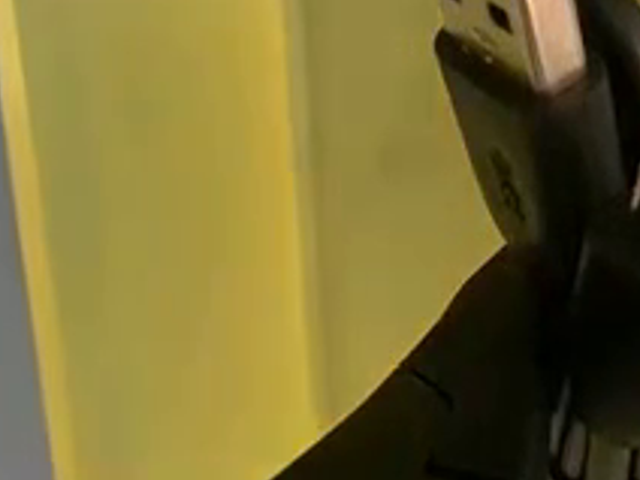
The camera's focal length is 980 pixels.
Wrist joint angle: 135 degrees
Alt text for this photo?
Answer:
A dark USB plug with a metal tip at the upper right, in front of a large yellow surface.
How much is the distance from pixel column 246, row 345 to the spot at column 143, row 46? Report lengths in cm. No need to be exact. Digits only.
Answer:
4
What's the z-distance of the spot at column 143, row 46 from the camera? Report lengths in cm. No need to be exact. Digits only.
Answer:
14
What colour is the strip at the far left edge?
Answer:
The strip at the far left edge is grey.
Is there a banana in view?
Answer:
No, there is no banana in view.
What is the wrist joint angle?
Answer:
135 degrees
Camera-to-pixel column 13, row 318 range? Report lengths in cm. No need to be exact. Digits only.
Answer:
15
